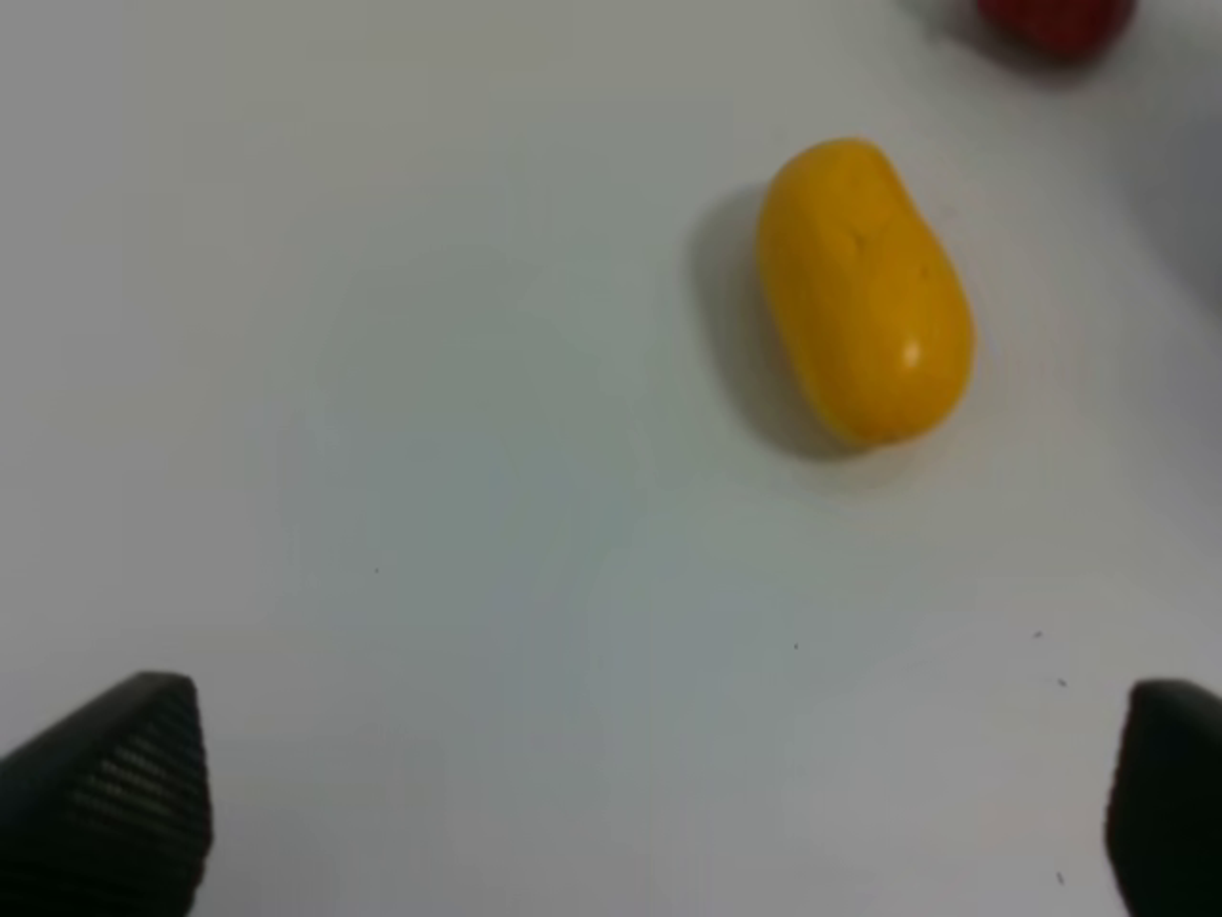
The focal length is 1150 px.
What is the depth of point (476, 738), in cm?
34.3
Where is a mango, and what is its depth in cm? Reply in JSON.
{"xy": [863, 291], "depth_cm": 35.9}
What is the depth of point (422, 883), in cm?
32.2
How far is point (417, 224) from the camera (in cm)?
43.6
